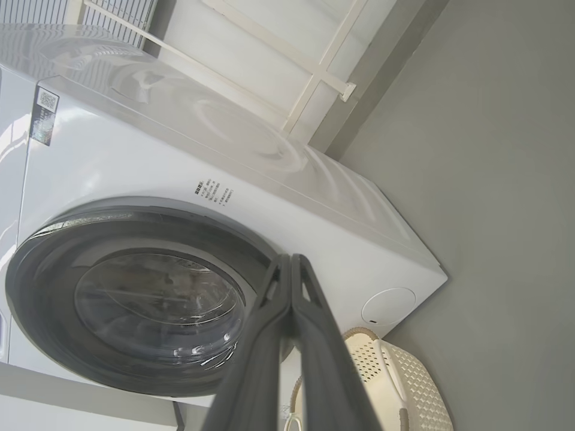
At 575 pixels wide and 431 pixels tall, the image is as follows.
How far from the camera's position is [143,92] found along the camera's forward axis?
476mm

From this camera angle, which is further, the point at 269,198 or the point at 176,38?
the point at 176,38

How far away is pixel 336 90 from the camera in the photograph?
126.7 cm

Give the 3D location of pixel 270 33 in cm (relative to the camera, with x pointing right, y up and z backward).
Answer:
(-6.8, 68.9, -116.0)

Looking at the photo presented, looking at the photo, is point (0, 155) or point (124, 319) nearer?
point (0, 155)

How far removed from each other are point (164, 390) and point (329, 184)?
542mm

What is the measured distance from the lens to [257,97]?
1262 millimetres

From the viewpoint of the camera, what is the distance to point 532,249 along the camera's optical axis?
1.520ft

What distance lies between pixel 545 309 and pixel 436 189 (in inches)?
13.87

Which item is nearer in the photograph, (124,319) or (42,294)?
(42,294)

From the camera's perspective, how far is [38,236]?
0.36 meters

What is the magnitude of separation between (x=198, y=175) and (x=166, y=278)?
222 mm

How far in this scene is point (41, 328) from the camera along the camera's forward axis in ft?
1.50

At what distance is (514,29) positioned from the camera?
707mm

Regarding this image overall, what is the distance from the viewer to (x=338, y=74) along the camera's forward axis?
1300 millimetres

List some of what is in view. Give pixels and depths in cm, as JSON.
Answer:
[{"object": "basket", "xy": [415, 376], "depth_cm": 48.3}]

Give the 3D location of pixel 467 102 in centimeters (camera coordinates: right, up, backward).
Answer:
(43.8, 27.7, -74.1)

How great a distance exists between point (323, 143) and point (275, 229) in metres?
0.88
